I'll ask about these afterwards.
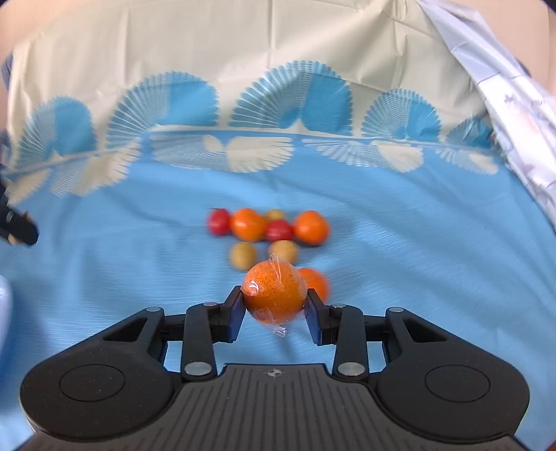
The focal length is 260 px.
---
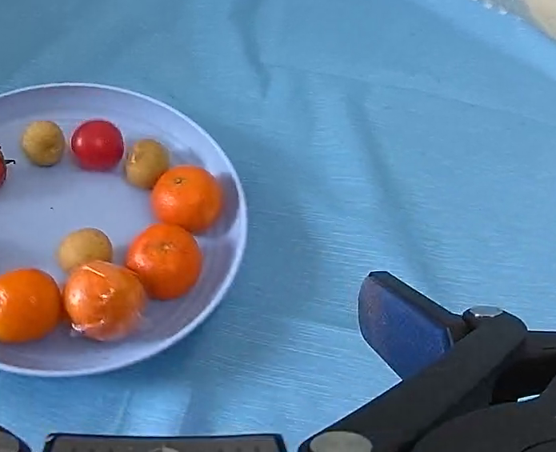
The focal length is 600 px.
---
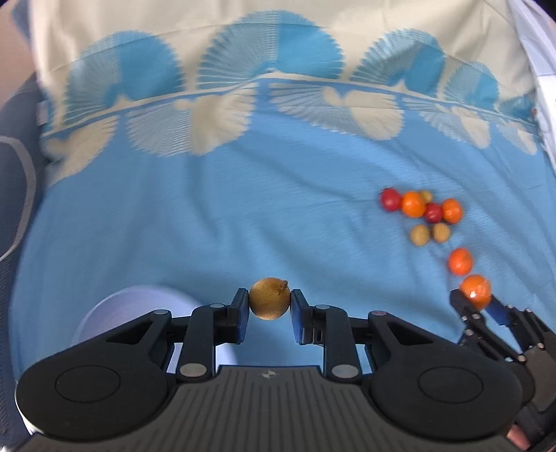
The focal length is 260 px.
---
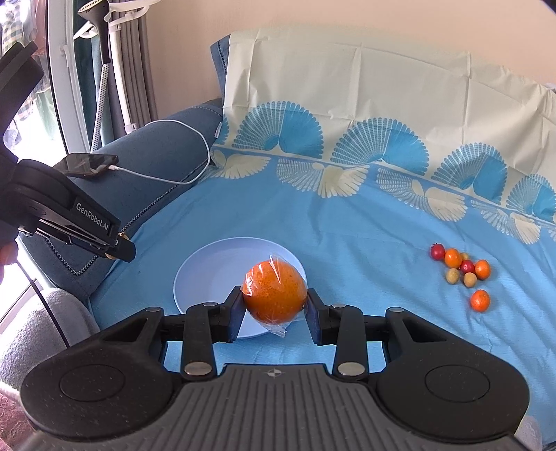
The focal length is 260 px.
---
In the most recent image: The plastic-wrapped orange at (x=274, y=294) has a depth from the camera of 0.122 meters.
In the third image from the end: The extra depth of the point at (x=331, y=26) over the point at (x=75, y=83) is 0.120 meters.
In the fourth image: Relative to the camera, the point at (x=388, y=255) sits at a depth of 0.436 meters.
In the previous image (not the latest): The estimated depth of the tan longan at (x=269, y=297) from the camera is 0.132 meters.
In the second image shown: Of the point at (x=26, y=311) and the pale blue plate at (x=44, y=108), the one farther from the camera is the pale blue plate at (x=44, y=108).
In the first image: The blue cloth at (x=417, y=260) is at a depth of 0.244 meters.
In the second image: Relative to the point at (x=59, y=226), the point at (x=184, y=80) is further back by 0.096 meters.
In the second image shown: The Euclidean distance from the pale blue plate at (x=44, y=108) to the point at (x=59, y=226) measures 0.084 meters.
